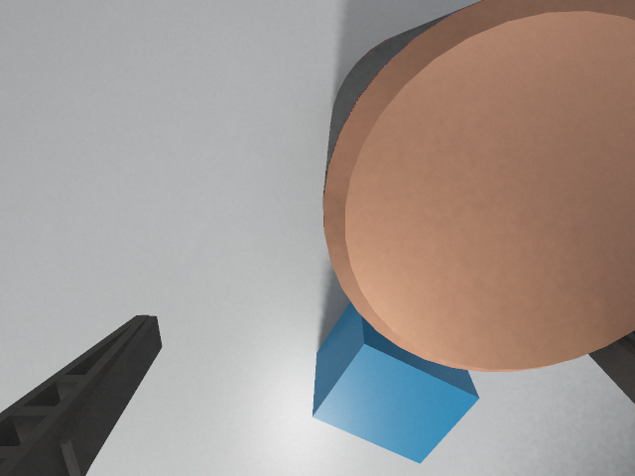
1. Which is at less depth: the block @ [387, 390] or point [29, 293]?
the block @ [387, 390]
2. What is the Euclidean distance between point [22, 208] and the can @ [490, 183] (millimetres)?
around 209 mm
3. Find the distance between the can @ [490, 183] and the camera. Report lengths in millimetres.
around 73 mm
